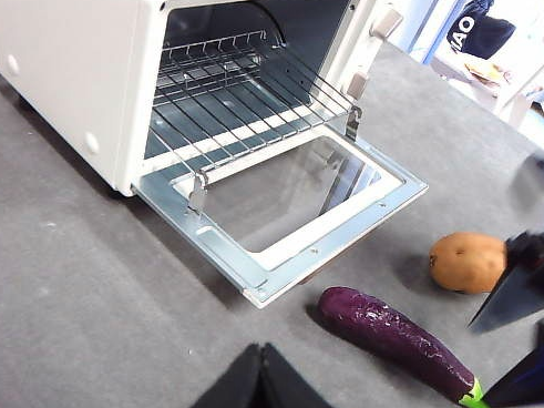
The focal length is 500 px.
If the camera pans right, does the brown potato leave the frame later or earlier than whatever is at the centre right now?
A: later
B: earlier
A
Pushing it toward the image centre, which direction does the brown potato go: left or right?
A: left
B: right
A
